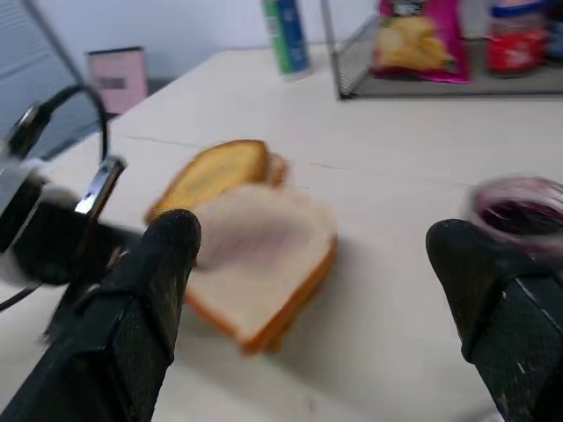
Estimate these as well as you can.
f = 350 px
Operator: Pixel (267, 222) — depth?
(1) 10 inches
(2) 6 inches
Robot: 1
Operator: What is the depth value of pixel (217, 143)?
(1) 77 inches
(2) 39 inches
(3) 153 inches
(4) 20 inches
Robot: 4
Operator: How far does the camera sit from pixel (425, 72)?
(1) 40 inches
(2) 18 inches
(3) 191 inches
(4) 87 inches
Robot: 2
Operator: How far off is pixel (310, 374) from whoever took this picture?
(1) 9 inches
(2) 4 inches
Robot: 1
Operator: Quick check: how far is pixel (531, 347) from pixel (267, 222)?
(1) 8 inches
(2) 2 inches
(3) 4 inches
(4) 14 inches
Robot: 1
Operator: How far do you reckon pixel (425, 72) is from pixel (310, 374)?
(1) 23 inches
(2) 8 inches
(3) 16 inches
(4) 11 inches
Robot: 3
